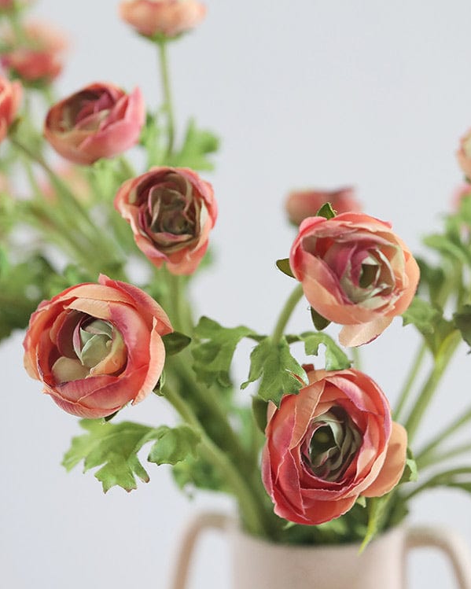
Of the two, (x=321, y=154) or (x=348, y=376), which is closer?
(x=348, y=376)

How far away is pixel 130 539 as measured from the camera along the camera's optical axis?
43.8 inches

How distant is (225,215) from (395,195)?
195 mm

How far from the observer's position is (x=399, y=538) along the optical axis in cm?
55

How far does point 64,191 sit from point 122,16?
12 centimetres

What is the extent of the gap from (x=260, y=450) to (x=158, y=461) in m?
0.16

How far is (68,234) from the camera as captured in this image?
59cm

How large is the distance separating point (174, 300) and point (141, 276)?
574mm

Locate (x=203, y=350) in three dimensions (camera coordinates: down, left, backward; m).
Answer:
(0.03, 0.02, -0.47)

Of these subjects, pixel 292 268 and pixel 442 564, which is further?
pixel 442 564

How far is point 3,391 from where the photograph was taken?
113cm

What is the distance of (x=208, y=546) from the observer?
1.09 m

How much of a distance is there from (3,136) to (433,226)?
60 centimetres

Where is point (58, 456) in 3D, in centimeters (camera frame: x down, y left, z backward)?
(21, 23, -112)

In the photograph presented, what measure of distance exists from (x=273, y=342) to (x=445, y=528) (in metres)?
0.23

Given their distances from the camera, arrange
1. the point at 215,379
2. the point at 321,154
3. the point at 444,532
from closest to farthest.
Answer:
the point at 215,379 → the point at 444,532 → the point at 321,154

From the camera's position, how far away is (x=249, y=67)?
1.01 meters

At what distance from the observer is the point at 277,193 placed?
102cm

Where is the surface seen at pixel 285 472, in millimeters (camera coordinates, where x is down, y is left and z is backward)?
(79, -22, -390)

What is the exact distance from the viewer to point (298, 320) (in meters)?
1.01

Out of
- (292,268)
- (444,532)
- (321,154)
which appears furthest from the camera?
(321,154)

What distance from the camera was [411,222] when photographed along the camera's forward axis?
0.99m

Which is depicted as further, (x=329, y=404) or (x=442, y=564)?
(x=442, y=564)
